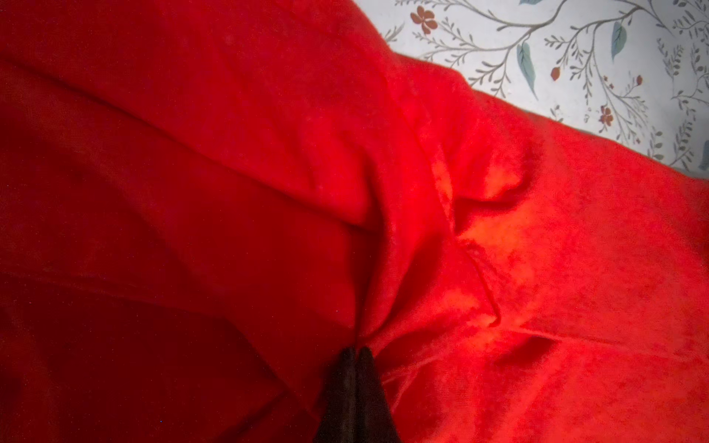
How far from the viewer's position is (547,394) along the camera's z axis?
0.375 ft

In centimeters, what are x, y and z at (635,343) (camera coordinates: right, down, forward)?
(14.6, 5.9, 12.9)

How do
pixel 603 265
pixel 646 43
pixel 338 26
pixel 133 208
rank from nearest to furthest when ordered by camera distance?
pixel 133 208, pixel 338 26, pixel 603 265, pixel 646 43

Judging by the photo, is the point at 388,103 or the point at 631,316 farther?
the point at 631,316

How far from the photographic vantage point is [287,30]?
9.9 cm

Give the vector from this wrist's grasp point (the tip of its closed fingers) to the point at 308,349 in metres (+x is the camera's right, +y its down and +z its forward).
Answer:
(-0.016, -0.008, -0.005)

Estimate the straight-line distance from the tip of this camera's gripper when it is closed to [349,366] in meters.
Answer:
0.013

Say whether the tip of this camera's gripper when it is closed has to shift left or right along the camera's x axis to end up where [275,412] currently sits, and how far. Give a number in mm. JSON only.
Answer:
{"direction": "left", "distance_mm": 28}

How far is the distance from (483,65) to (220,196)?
14.8 cm

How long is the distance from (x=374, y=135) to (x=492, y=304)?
8.4 cm

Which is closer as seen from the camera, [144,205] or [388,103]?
[144,205]

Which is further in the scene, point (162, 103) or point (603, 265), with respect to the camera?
point (603, 265)

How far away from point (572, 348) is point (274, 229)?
0.147 metres

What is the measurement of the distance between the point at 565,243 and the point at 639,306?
5.8 centimetres

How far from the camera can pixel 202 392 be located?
3.30 inches

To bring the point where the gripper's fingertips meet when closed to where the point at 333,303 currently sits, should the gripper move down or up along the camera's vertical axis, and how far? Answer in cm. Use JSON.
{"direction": "up", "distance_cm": 2.2}

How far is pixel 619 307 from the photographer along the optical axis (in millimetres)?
129

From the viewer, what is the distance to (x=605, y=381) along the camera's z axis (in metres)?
0.126

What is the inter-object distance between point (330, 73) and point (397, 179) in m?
0.048

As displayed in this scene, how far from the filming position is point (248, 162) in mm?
92

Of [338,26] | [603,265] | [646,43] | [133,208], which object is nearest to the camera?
[133,208]

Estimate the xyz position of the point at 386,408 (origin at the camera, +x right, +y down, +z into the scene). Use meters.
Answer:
(0.008, 0.047, 0.067)

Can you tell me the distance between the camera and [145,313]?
0.275 ft

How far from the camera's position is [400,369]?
9.5 centimetres

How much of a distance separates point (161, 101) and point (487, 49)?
0.161 metres

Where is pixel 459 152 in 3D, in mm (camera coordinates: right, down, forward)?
(49, -30, 115)

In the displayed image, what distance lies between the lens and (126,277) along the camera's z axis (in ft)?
0.270
